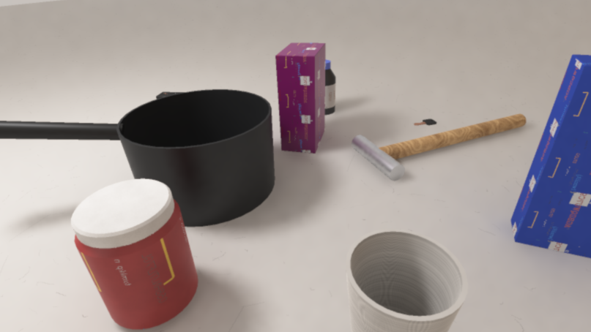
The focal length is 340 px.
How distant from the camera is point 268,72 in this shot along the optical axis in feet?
3.343

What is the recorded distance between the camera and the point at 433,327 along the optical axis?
19.1cm

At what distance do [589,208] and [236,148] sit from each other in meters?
0.372

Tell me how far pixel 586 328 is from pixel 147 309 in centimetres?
38.3

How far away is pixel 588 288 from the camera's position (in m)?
0.333

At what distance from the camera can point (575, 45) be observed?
3.839 feet

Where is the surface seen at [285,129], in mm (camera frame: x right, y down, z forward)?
(-18, -63, 570)

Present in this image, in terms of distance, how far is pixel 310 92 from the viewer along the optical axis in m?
0.525

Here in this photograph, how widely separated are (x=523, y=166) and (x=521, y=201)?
0.167 m

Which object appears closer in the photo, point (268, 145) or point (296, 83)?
point (268, 145)

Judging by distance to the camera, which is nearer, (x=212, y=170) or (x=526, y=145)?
(x=212, y=170)

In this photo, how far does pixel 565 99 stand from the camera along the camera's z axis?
31.4cm

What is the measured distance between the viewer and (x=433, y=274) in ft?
0.794

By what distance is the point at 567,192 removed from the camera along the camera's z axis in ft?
1.114

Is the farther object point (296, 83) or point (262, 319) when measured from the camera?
point (296, 83)

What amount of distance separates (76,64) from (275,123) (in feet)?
3.069

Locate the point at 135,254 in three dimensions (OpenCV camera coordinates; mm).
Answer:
(-125, 69, 264)
